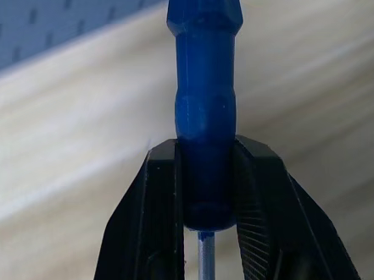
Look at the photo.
I need the actual distance from the slim blue-handled screwdriver at (204, 42) to point (246, 242), not the on-screen one.
[a] 5.2 centimeters [b] 2.5 centimeters
[a] 5.2 centimeters
Depth reading at point (294, 83)?
[a] 22.7 centimeters [b] 7.8 centimeters [c] 13.3 centimeters
[a] 22.7 centimeters
Check if point (193, 73) is closer to camera than point (0, 121).
[a] No [b] Yes
[b] Yes
Estimate the distance from the camera to the slim blue-handled screwdriver at (204, 42).
[a] 4.4 centimeters [b] 9.0 centimeters
[b] 9.0 centimeters
